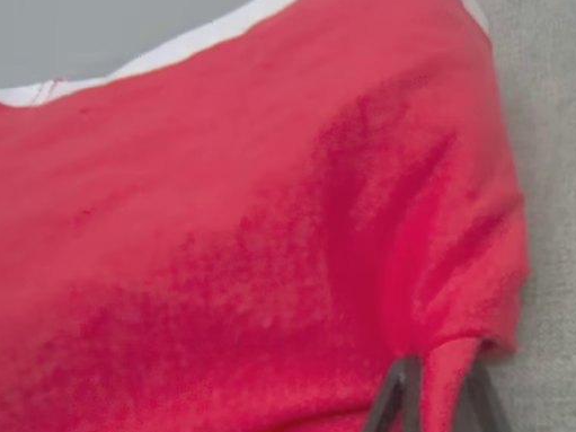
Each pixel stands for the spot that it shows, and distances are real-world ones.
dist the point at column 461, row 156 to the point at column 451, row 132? 0.2 inches
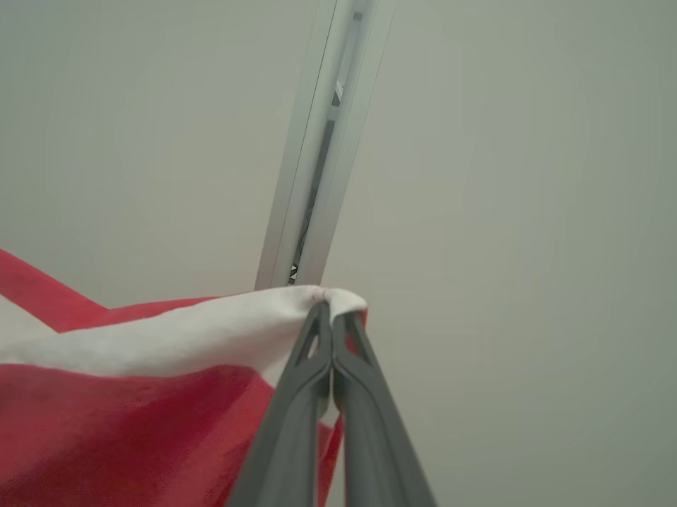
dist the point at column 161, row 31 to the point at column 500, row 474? 23.5 inches
